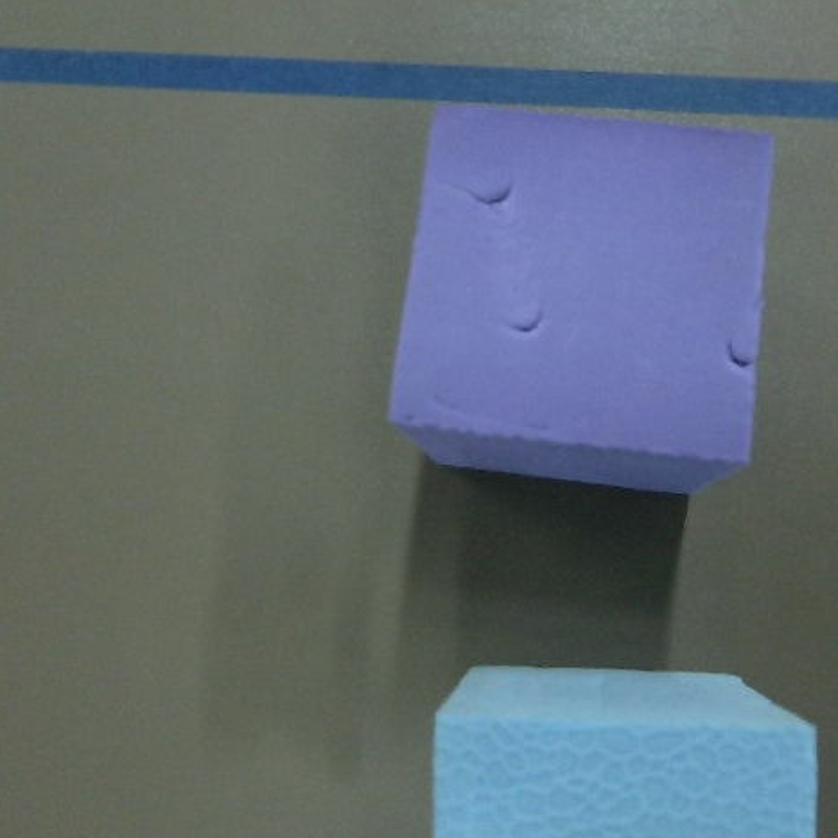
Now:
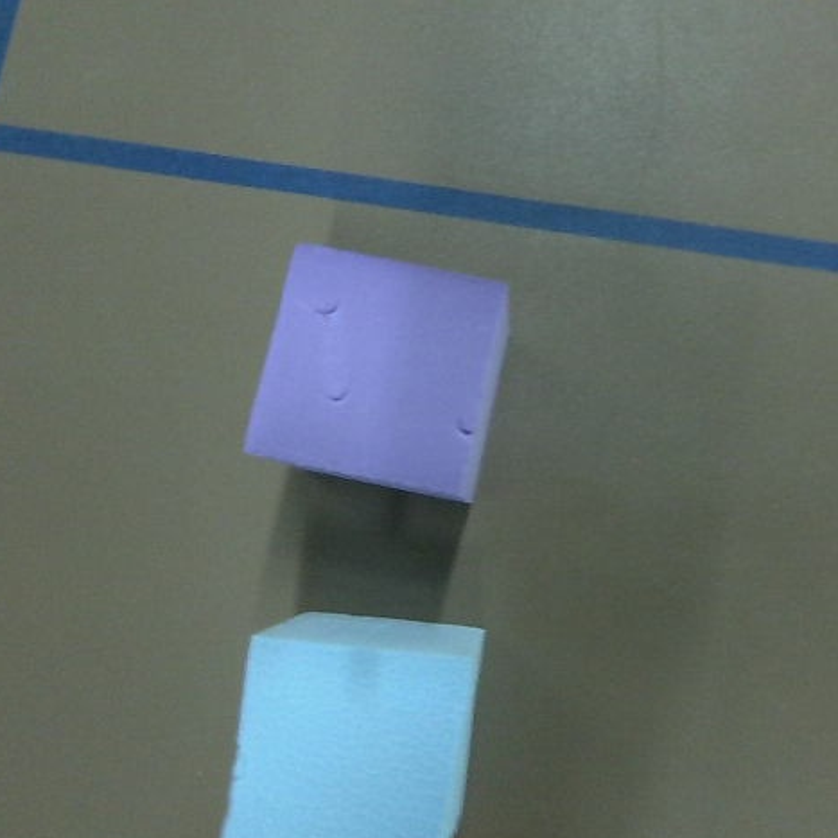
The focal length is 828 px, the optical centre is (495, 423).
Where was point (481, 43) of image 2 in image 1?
out of view
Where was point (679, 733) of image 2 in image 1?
out of view
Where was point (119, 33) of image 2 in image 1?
out of view
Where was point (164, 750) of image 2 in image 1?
out of view
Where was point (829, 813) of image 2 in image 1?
out of view
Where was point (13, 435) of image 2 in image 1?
[308, 576]
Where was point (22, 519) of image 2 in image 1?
[338, 732]
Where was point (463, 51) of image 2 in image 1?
out of view
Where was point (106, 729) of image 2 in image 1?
out of view
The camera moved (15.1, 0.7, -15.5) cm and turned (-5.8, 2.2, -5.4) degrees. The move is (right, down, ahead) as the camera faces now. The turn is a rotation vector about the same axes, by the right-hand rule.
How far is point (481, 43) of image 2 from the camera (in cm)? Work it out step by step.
Same point in image 1: out of view, so can't triangulate
Depth ≈ 36.4 cm
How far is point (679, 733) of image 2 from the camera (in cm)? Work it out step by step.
Same point in image 1: out of view, so can't triangulate
Depth ≈ 34.0 cm
